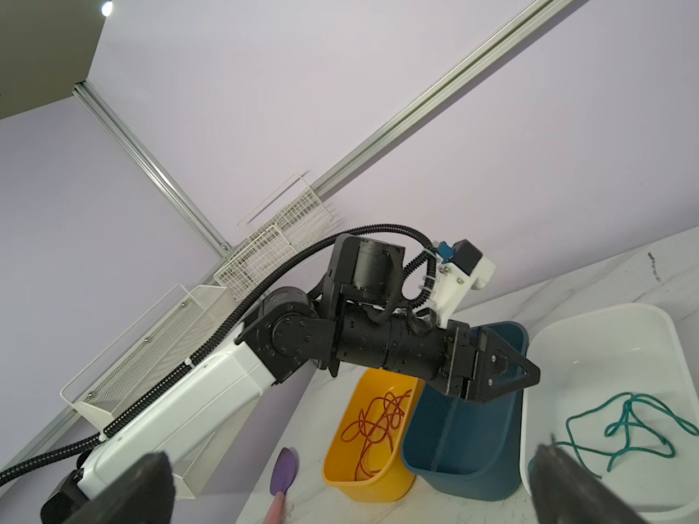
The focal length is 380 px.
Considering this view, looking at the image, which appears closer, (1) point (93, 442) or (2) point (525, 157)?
(1) point (93, 442)

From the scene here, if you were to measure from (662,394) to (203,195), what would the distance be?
38.61 inches

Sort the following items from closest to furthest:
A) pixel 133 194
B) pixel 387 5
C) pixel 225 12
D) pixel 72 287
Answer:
pixel 387 5 < pixel 225 12 < pixel 72 287 < pixel 133 194

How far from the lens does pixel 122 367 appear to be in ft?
2.596

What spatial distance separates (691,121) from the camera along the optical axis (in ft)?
1.734

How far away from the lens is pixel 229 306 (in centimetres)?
86.9

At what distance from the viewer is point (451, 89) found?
1.988ft

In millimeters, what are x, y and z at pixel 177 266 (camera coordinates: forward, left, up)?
(979, 446, -11)

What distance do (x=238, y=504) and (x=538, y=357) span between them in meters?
0.747

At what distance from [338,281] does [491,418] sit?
0.362 metres

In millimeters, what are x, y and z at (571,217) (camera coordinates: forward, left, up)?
(661, -387, 74)

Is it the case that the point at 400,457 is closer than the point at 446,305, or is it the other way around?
the point at 446,305

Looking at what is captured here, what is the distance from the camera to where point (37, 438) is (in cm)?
67.4

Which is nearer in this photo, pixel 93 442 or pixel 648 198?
pixel 93 442

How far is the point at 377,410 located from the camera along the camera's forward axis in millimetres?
756

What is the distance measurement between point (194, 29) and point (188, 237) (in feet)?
1.598

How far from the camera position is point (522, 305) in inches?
27.97

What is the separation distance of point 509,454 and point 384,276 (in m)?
0.268

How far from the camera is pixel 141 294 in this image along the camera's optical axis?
896mm

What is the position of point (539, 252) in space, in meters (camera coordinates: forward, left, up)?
(0.721, -0.360, 0.017)

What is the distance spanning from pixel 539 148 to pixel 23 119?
1082 millimetres

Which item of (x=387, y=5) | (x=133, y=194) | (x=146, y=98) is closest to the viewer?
(x=387, y=5)

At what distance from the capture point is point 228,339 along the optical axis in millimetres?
349
